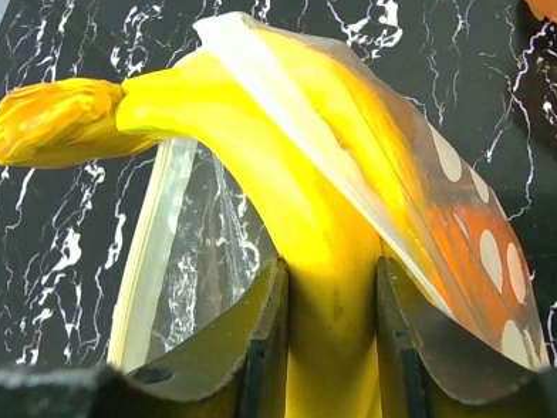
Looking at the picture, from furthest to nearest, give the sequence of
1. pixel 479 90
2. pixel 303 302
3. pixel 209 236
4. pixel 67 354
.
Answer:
1. pixel 67 354
2. pixel 479 90
3. pixel 209 236
4. pixel 303 302

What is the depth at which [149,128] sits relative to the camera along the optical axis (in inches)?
6.12

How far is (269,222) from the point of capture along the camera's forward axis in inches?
5.50

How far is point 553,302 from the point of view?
0.346 m

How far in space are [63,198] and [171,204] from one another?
42.8cm

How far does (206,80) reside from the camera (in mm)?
152

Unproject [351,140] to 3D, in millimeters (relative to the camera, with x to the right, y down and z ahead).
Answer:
(18, -17, 137)

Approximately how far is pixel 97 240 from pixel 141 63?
0.195 m

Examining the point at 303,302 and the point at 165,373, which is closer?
the point at 165,373

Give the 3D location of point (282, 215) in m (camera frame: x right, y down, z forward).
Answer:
(0.001, 0.001, 0.135)

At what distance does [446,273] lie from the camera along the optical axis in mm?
142

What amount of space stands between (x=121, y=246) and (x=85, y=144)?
1.236ft

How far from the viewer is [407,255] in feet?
0.431

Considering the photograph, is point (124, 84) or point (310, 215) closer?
point (310, 215)

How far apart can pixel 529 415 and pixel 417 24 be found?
1.564 feet

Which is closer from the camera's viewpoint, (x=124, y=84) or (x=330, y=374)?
(x=330, y=374)

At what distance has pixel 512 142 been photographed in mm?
395

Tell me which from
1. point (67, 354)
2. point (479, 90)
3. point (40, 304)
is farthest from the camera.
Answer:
point (40, 304)

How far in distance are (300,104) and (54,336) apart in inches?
17.91

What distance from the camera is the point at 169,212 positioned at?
7.45 inches

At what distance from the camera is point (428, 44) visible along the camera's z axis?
45.6 centimetres

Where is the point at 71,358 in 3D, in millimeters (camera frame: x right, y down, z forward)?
(-177, 129, 503)
